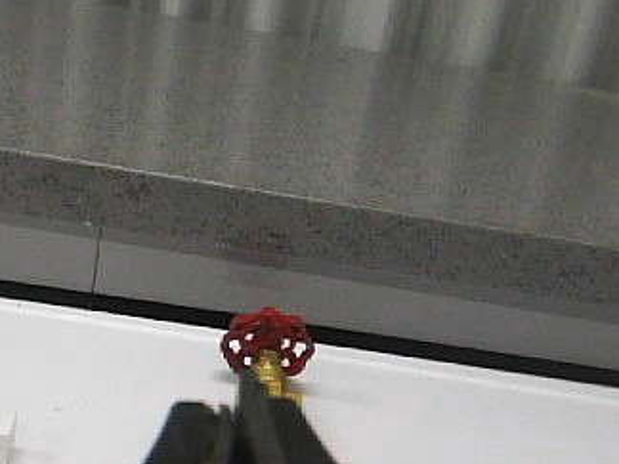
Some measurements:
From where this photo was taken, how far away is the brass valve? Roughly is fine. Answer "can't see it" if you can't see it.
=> 52 cm
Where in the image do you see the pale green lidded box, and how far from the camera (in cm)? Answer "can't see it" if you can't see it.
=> can't see it
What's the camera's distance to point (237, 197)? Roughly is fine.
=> 55 cm
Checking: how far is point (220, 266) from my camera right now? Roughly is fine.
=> 59 cm
